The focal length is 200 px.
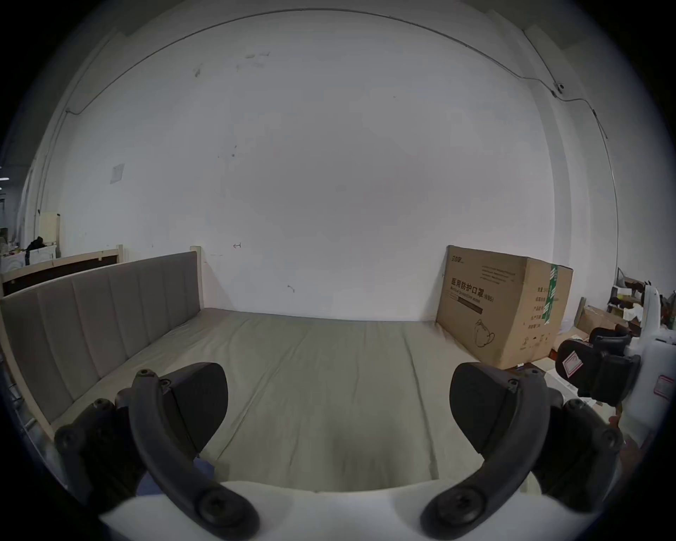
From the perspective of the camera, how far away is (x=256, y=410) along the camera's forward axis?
1.434 feet

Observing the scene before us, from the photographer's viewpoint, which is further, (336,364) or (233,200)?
(233,200)

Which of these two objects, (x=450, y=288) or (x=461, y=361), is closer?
(x=461, y=361)

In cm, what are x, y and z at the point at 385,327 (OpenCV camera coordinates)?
(26.6, 31.8, 109.1)

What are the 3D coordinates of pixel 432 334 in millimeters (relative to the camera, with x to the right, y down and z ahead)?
(529, 356, 1010)

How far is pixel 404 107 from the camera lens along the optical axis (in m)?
0.96

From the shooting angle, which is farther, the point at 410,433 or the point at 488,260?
the point at 488,260

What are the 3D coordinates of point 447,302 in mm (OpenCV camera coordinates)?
(674, 189, 1113)

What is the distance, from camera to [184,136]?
0.91m

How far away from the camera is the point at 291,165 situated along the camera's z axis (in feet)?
3.34

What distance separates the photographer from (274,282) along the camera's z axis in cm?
112.5

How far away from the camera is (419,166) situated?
3.432ft

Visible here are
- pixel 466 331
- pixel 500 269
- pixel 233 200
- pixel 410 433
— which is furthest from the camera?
pixel 233 200

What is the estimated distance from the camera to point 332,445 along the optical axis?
1.178 feet

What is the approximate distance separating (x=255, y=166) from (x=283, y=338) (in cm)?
95.8

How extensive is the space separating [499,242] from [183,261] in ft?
6.79

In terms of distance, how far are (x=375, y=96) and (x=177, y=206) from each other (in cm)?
147.4

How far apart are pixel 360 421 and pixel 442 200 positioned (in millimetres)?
1216

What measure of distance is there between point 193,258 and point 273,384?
896 millimetres

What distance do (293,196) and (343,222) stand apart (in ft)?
1.05

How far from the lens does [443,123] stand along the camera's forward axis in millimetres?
984

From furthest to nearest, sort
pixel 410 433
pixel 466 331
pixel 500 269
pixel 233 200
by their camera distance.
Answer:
pixel 233 200 > pixel 466 331 > pixel 500 269 > pixel 410 433

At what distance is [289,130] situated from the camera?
3.201 ft
